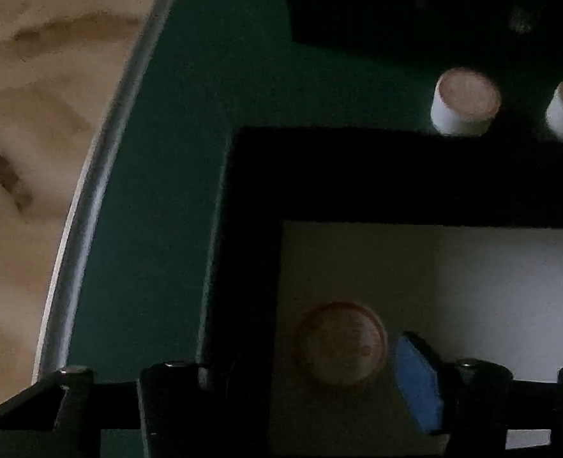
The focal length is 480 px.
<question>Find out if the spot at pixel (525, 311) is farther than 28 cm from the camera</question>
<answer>Nope</answer>
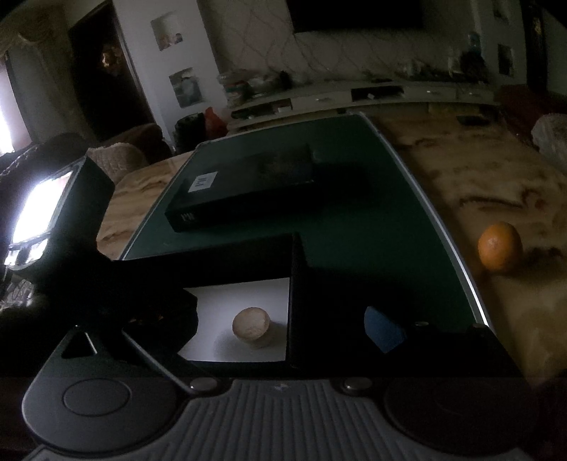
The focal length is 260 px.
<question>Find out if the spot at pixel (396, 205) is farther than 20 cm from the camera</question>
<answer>Yep</answer>
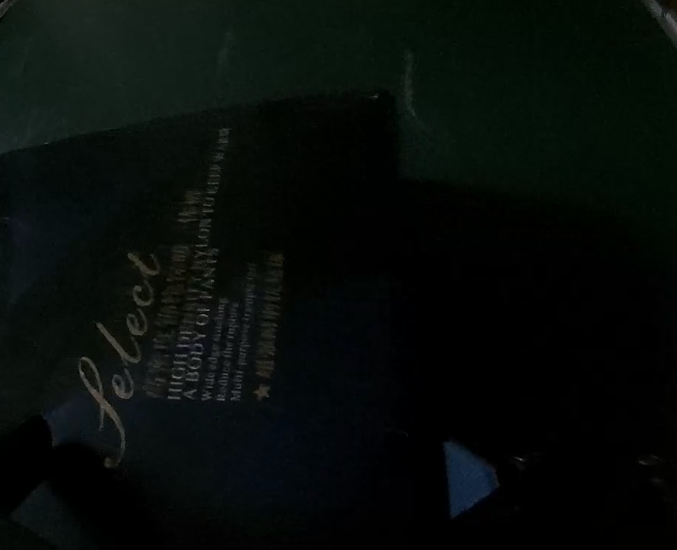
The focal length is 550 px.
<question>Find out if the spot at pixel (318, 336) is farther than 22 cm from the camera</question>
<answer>Nope</answer>
